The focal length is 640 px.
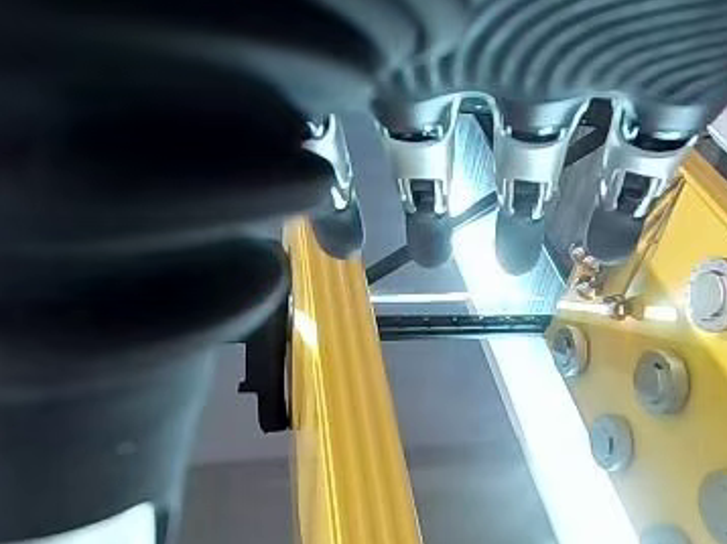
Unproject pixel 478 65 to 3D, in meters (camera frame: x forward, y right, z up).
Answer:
(0.089, 0.016, 0.028)

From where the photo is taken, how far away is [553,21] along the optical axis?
0.264 feet

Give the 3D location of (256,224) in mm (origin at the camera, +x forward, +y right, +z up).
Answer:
(76, -12, 5)

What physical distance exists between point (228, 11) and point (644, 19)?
5.1cm

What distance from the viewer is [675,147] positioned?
13.0 centimetres

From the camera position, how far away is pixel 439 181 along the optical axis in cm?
17.5

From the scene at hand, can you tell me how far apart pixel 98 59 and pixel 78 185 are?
1.1 cm

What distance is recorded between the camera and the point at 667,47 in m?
0.085

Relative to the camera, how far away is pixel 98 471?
0.080 m

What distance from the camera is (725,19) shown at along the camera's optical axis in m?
0.080

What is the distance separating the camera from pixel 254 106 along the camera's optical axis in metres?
0.071

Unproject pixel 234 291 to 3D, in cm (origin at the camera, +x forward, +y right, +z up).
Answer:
(7.8, -1.5, -0.2)

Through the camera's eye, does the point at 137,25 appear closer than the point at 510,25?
Yes

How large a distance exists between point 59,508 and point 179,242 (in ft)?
0.120

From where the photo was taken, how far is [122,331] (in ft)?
0.235

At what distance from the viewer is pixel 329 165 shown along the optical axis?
0.082 m

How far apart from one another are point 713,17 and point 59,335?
0.278ft
